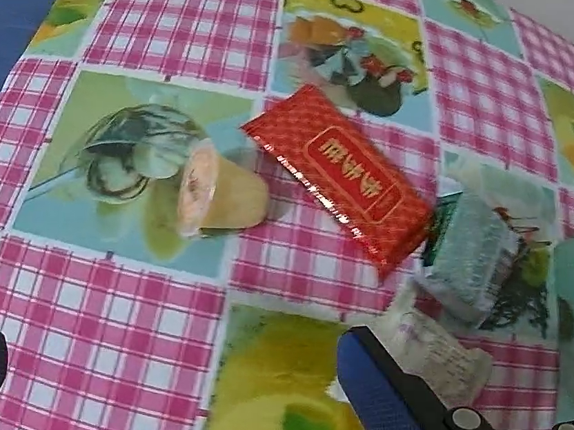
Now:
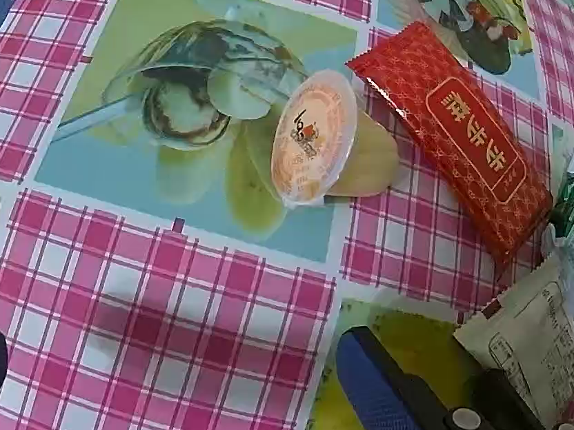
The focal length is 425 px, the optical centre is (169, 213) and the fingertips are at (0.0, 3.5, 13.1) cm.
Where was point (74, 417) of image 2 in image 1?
[39, 393]
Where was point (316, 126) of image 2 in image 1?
[198, 179]
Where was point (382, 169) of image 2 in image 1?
[252, 205]
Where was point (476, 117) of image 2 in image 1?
[353, 156]
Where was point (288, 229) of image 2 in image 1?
[188, 255]
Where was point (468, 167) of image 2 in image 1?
[341, 197]
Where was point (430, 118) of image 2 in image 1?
[308, 162]
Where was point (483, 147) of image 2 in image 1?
[358, 179]
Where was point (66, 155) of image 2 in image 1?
[34, 210]
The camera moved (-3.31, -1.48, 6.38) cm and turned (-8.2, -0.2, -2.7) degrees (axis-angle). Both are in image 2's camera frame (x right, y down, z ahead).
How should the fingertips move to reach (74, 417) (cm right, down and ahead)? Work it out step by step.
In image 1: (39, 393)
Lens distortion: large, but it has little effect on this depth
Corrected for the turn = (39, 393) rotated by (8.2, 0.2, 2.7) degrees = (40, 319)
Shift in y = 319 - 417 = -98 px
Pixels from centre = 319 - 213 = 106 px
Depth = (focal length * move down - pixels from centre * move ahead) / shift = (425 * (-1.48) - 106 * 6.38) / (-98) = (-629 - 676.28) / (-98) = -1305.28 / (-98) = 13.3 cm
Right of the camera ~ -3.3 cm
Down from the camera ~ 7.1 cm
Offset = (right, down, depth) - fingertips = (-3.3, 7.1, 13.3) - (0.0, 3.5, 13.1) = (-3.3, 3.6, 0.2) cm
Would the fingertips close on that exact spot? no
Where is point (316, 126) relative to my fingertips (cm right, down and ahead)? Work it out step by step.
In image 1: (198, 179)
Lens distortion: small
Corrected for the turn = (198, 179) rotated by (8.2, 0.2, 2.7) degrees = (203, 118)
Shift in x = 203 - 316 = -113 px
Pixels from centre = 203 - 169 = 34 px
Depth = (focal length * move right - pixels from centre * move ahead) / shift = (425 * (-3.31) - 34 * 6.38) / (-113) = (-1406.75 - 216.92) / (-113) = -1623.67 / (-113) = 14.4 cm
Right of the camera ~ 5.3 cm
Down from the camera ~ -3.1 cm
Offset = (right, down, depth) - fingertips = (5.3, -3.1, 14.4) - (0.0, 3.5, 13.1) = (5.3, -6.6, 1.3) cm
Would the fingertips close on that exact spot? no
